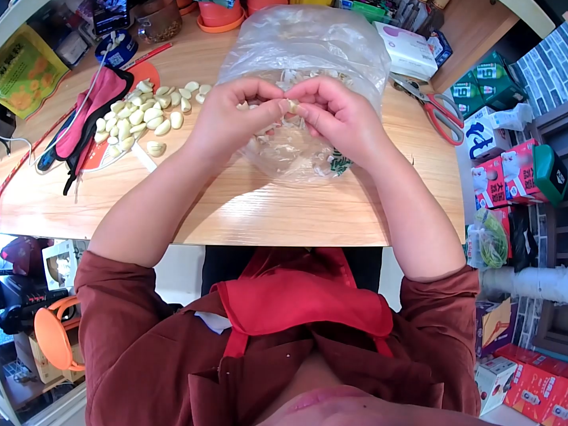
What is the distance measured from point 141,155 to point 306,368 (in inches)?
13.76

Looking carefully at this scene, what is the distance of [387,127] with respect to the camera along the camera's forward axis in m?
0.338

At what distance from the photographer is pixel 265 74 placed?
0.322 m

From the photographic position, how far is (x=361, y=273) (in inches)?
21.73

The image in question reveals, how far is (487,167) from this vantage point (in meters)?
0.998

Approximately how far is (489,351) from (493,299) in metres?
0.312

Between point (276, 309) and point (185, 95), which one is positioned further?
point (185, 95)

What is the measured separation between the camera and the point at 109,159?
307 mm

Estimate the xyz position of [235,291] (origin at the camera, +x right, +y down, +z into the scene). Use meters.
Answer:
(-0.061, 0.097, 0.288)

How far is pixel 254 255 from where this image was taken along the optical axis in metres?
0.554

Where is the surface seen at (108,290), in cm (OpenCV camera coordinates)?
(-18.8, 8.0, 20.1)

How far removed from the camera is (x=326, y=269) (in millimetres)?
518

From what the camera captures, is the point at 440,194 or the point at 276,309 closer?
the point at 276,309

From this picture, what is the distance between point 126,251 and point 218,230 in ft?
0.392

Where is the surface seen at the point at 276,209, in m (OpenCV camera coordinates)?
(-0.010, -0.004, 0.309)

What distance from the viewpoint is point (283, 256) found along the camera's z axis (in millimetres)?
555

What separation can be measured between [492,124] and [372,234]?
4.206 feet

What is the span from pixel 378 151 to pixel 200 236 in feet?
0.768

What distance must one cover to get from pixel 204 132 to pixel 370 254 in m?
0.477

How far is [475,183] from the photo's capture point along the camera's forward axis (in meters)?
1.108
